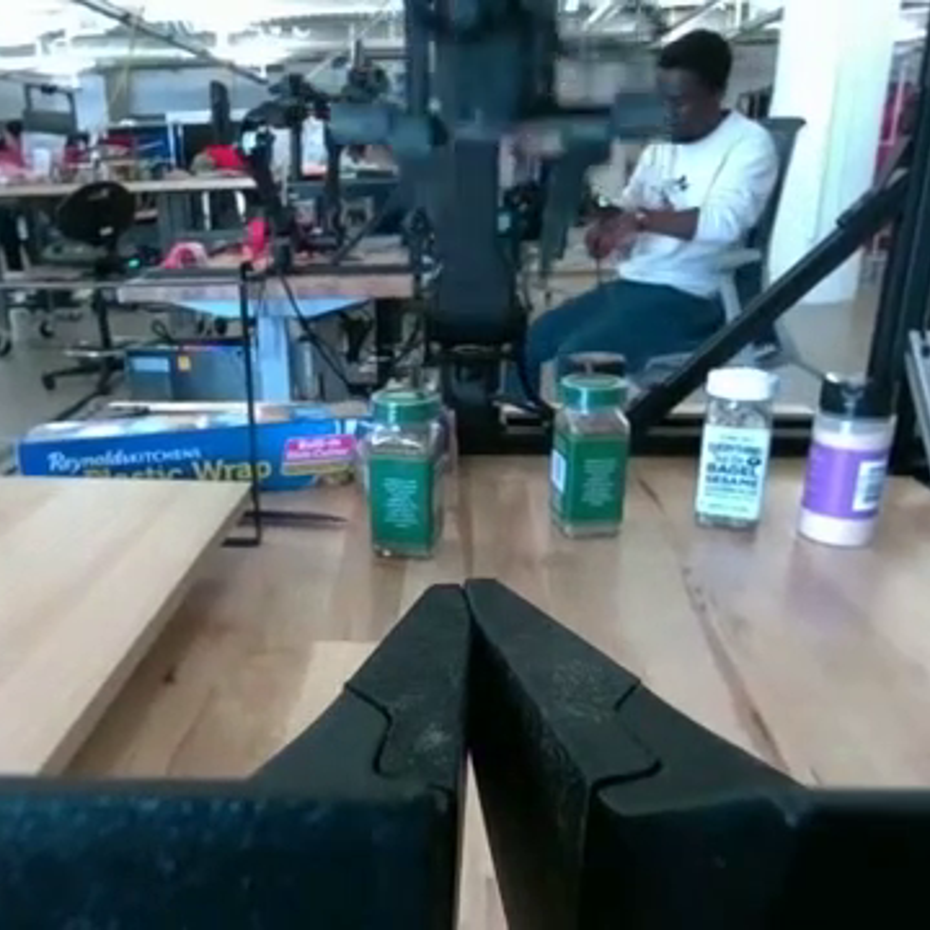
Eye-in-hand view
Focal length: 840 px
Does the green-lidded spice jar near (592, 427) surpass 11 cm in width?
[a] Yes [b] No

b

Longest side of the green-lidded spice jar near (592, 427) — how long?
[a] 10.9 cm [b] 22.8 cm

a

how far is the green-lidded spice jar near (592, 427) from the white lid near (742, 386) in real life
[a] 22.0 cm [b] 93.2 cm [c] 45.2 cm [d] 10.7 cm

d

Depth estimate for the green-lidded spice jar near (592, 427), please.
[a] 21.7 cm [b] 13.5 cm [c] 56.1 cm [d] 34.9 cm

c

